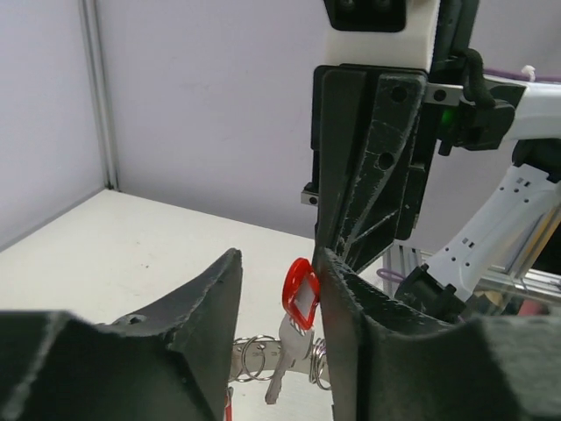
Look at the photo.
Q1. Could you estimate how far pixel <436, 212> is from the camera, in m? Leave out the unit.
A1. 0.762

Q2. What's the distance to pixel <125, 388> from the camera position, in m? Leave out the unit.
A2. 0.037

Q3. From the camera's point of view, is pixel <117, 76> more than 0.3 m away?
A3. Yes

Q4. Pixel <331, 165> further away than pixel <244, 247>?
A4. No

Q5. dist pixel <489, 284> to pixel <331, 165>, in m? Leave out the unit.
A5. 0.736

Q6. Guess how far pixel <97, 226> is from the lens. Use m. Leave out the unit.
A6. 0.733

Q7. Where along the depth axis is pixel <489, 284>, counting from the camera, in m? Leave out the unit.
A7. 0.750

